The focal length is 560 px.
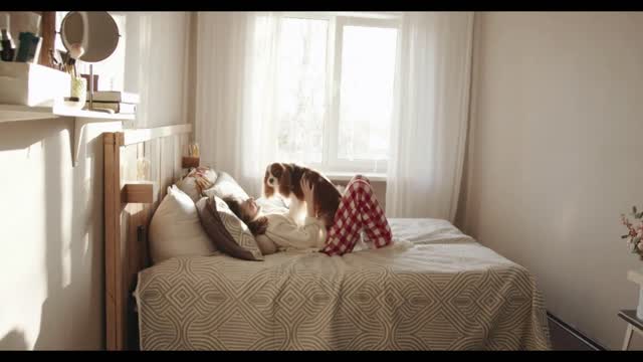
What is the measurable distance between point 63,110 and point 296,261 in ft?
4.42

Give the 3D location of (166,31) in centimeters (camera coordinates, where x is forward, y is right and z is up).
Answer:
(317, -87, 84)

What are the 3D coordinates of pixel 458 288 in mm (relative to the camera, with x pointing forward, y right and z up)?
(2322, 566, -442)

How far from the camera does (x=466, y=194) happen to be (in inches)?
170

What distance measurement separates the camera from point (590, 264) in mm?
2855

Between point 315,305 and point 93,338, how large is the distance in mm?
822

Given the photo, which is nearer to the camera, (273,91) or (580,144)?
(580,144)

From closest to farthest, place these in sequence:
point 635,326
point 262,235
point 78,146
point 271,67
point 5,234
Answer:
point 5,234 < point 78,146 < point 635,326 < point 262,235 < point 271,67

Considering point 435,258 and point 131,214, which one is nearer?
point 131,214

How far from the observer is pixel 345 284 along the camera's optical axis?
2270 mm

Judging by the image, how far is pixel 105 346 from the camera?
206cm

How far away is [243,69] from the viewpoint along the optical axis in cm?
397

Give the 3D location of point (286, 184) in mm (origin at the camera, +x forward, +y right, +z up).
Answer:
(2684, -165, -17)

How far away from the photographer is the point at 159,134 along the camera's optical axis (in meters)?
2.70

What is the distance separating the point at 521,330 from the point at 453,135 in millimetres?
2069

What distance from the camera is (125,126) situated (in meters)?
2.39

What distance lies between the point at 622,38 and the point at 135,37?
2252mm

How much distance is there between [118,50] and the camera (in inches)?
84.7

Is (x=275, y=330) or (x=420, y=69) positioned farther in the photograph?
(x=420, y=69)

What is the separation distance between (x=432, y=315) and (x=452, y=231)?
2.83ft

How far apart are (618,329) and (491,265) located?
0.77 meters

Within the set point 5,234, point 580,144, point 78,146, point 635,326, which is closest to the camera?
point 5,234

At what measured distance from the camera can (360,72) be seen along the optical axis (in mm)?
4207
